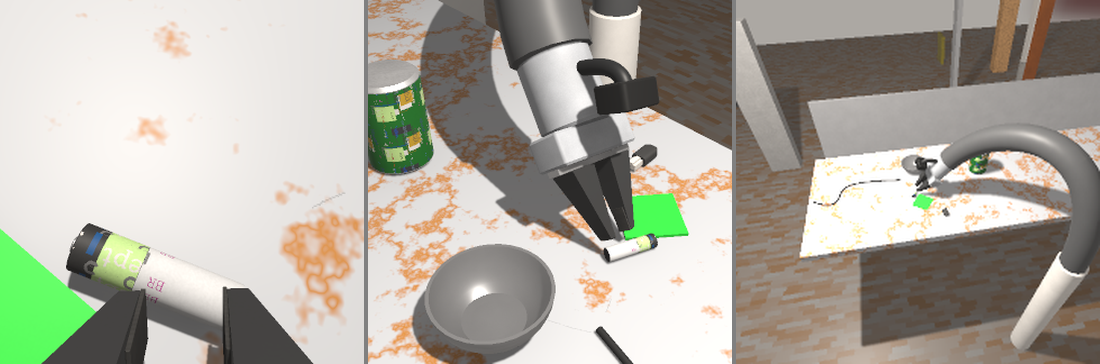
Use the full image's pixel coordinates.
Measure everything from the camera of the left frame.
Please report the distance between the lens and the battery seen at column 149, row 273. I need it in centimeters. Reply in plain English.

The distance between the camera and the battery seen at column 149, row 273 comes out to 12.5 centimeters.

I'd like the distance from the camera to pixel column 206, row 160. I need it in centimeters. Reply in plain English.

The distance from the camera to pixel column 206, row 160 is 15.4 centimeters.

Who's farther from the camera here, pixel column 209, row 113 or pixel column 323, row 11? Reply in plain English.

Of pixel column 209, row 113 and pixel column 323, row 11, the more remote from the camera is pixel column 323, row 11.

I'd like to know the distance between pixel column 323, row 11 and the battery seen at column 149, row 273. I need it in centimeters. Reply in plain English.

The Euclidean distance from pixel column 323, row 11 to the battery seen at column 149, row 273 measures 14.1 centimeters.

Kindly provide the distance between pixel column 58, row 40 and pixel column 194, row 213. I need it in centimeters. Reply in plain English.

The vector from pixel column 58, row 40 to pixel column 194, row 213 has a length of 8.3 centimeters.

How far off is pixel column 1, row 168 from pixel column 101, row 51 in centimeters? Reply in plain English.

The distance of pixel column 101, row 51 from pixel column 1, row 168 is about 5.6 centimeters.

